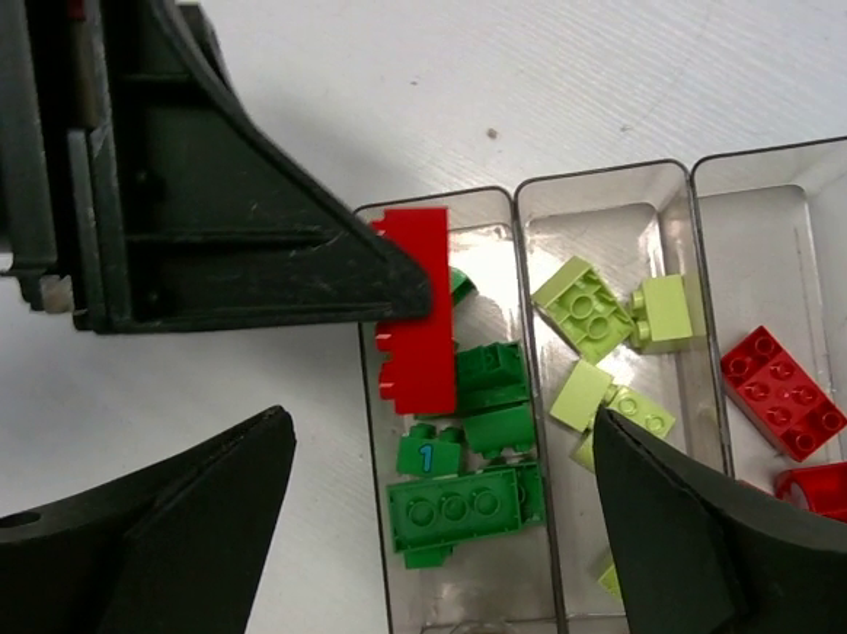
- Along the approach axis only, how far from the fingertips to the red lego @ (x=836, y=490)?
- I'd say 37 millimetres.
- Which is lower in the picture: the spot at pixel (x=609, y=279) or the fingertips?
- In the picture, the fingertips appear lower than the spot at pixel (x=609, y=279).
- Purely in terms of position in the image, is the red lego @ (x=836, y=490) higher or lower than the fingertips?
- The red lego @ (x=836, y=490) is lower in the image.
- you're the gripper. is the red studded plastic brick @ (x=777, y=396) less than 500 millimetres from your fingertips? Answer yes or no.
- yes
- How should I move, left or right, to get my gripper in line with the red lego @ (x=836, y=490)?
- Going by the photo, right.
